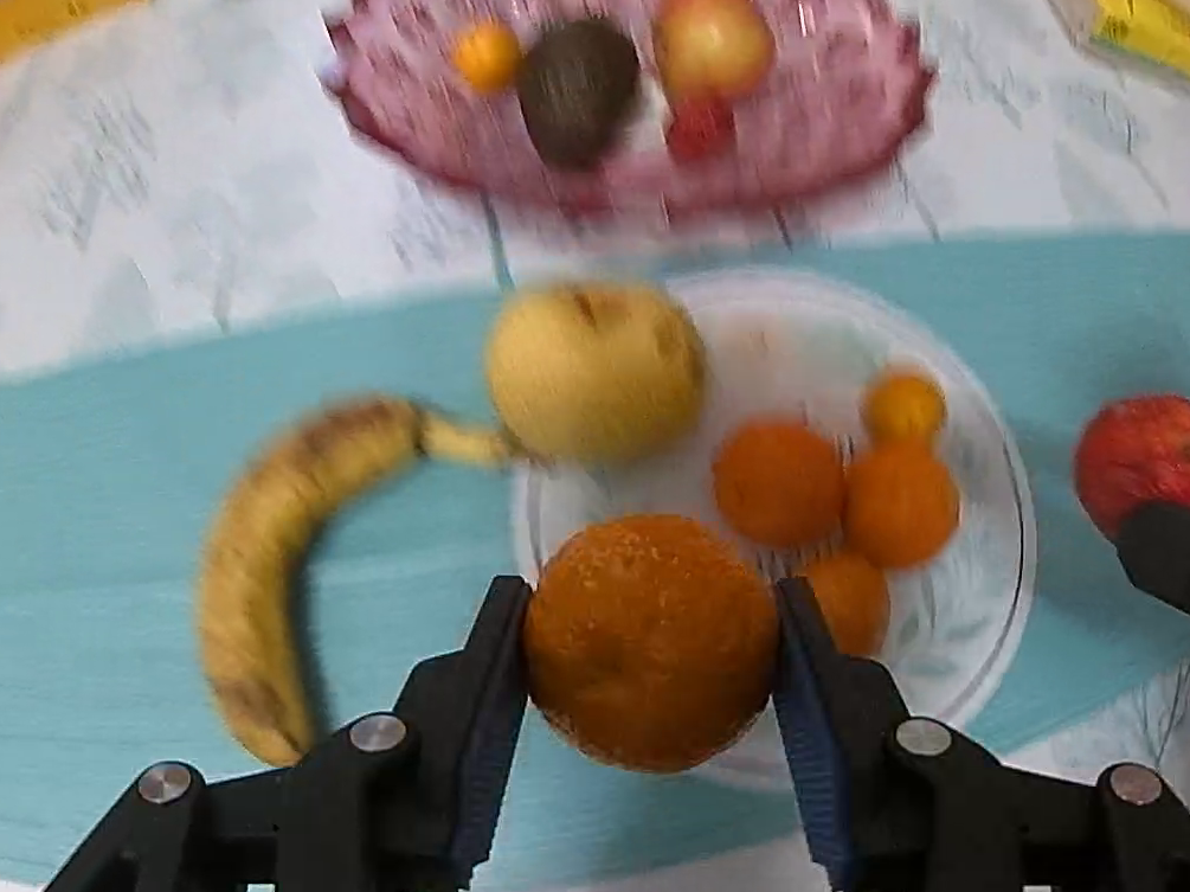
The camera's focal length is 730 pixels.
<question>Suppose the image is mirrored so that its left and right trade places. Is the banana then on the right or left side?</question>
<answer>right</answer>
<question>Would the NumPy slice img[:, :img.shape[1] // 2] include the apple?</question>
<answer>no</answer>
<question>If the avocado and the apple swapped places, on which side of the apple would the avocado then be in the image, left or right?</question>
<answer>right</answer>
<question>Would turning the camera left swing it away from or toward the banana?</question>
<answer>toward</answer>
<question>Trimming the image upward from its lower edge, which of the avocado or the apple is the first to be trimmed off?</question>
<answer>the apple</answer>
